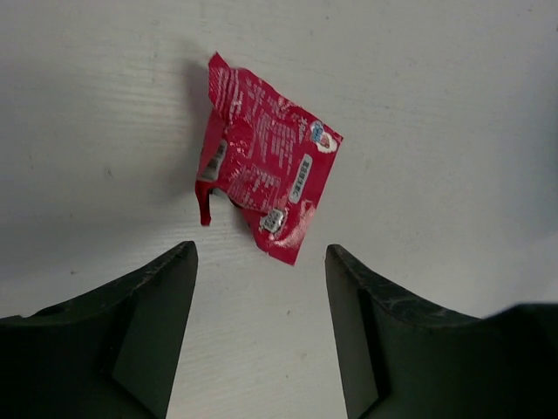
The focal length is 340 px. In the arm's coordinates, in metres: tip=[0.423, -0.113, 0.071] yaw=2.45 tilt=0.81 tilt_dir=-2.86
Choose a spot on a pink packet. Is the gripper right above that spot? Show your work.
Pink packet: at (266, 178)
Spot straight below the gripper: (214, 221)
Offset right in the picture ≈ 0.020 m
Offset up in the picture ≈ 0.027 m
Picture right, in the arm's axes = (cos(yaw), sin(yaw)) = (cos(2.45), sin(2.45)) = (-0.770, 0.638)
Picture up, in the arm's axes = (-sin(yaw), cos(yaw)) = (-0.638, -0.770)
Move = offset right × picture right + offset up × picture up = 0.020 × (-0.770, 0.638) + 0.027 × (-0.638, -0.770) = (-0.033, -0.008) m
Goal = tip + move = (0.423, -0.113) + (-0.033, -0.008) = (0.390, -0.121) m
Distance to move = √((-0.033)² + (-0.008)²) = 0.034 m
Lined up (within 0.02 m)? 0.034 ≥ 0.02, so no
